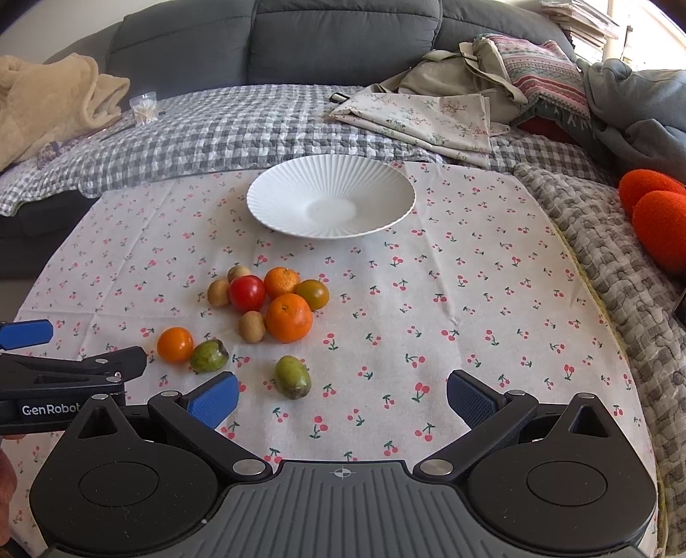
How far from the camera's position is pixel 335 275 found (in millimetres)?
350

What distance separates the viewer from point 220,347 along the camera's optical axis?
264 mm

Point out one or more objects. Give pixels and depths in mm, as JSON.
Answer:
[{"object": "red tomato", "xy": [245, 292], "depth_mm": 295}, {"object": "white ribbed plate", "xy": [329, 201], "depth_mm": 438}, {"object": "green-brown tomato", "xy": [312, 294], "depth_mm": 303}, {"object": "orange tomato", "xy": [175, 344], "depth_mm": 260}]

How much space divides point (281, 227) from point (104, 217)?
374mm

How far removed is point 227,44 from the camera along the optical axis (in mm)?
749

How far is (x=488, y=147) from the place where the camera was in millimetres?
494

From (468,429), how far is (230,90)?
3.311 feet

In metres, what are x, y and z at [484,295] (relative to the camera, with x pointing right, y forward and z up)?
(0.154, 0.329, 0.002)

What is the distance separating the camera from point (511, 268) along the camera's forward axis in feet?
1.164

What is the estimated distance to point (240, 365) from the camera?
0.272m

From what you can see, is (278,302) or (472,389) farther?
(278,302)

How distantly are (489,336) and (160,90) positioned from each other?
46.62 inches

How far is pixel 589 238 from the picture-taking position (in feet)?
1.133

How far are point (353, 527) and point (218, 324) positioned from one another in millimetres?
288

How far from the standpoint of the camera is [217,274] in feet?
1.129

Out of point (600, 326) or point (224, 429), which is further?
point (600, 326)

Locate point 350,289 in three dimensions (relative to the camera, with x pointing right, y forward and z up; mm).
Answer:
(7, 335, 9)

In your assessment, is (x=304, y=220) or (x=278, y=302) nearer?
(x=278, y=302)
